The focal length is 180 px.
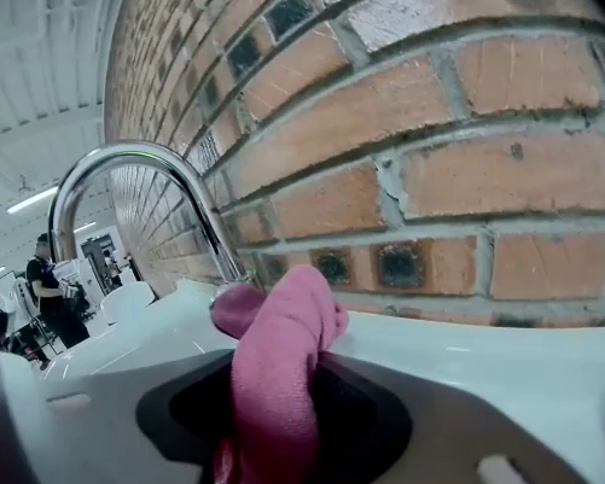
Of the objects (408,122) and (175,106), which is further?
(175,106)

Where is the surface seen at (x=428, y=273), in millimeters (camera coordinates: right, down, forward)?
(99, 22, 131)

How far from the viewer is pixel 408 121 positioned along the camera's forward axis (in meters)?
0.106

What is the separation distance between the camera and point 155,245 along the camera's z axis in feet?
2.312

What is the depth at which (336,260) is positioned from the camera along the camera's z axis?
0.583ft

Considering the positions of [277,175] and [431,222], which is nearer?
[431,222]

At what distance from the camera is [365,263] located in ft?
0.529

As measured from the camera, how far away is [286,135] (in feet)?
0.530

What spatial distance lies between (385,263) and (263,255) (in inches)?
5.98

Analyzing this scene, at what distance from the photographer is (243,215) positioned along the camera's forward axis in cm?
23.8

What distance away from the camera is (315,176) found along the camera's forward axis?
0.529 ft

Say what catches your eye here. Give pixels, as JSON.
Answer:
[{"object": "cloth", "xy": [279, 403]}]

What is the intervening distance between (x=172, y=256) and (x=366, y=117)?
686 mm

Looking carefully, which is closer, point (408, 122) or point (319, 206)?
point (408, 122)

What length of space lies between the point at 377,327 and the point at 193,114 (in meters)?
0.372

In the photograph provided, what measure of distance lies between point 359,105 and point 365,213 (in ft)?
0.268

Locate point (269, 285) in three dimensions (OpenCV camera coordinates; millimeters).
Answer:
(-47, 63, 256)

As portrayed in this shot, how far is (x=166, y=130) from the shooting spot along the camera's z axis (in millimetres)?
292
